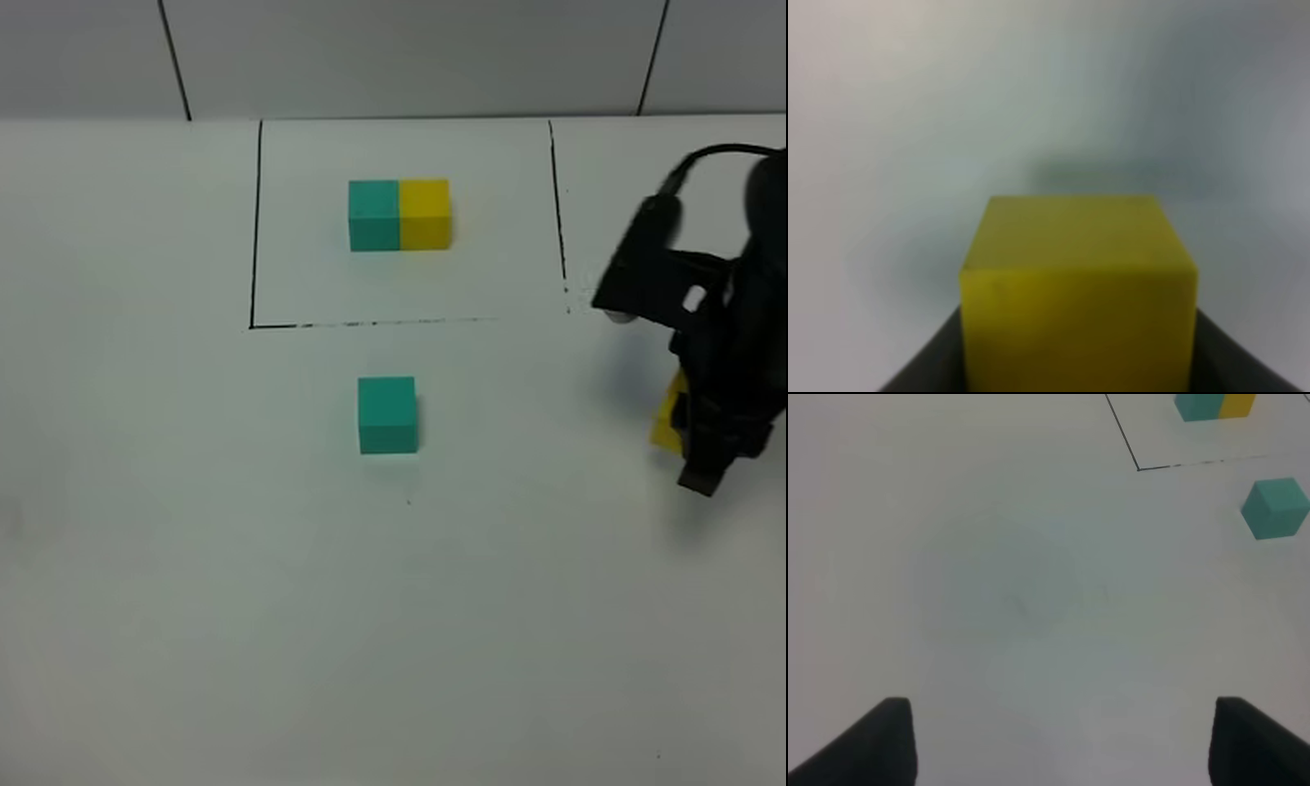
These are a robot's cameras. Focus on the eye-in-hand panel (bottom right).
The straight-line distance between the gripper tips and the loose teal cube at <1274, 508> is 39.3 cm.
